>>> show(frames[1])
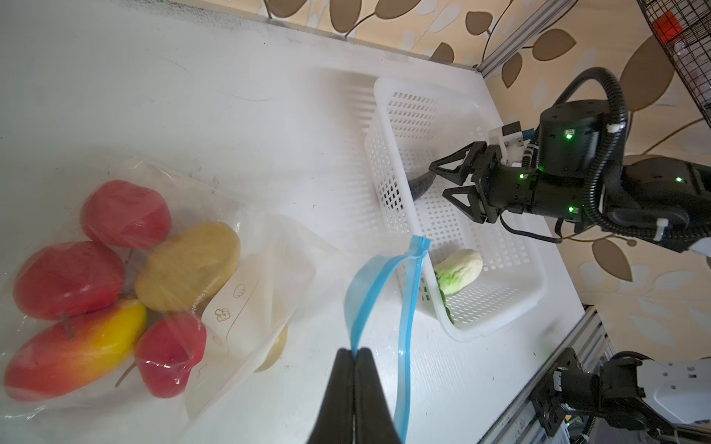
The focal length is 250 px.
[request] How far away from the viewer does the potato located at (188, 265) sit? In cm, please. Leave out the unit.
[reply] 22.6
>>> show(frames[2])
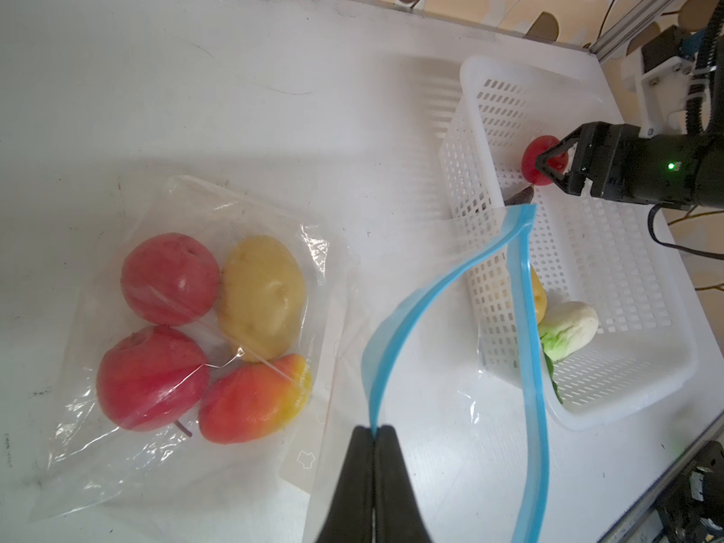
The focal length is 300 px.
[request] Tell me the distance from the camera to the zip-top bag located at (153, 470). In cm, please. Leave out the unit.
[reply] 22.5
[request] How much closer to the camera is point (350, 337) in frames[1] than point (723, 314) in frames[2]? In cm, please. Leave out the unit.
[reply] 48.4
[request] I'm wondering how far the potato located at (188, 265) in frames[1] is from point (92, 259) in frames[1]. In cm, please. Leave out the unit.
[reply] 6.3
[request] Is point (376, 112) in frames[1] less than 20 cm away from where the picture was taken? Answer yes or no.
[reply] No.
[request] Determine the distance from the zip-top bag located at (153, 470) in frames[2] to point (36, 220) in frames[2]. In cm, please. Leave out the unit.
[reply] 19.4
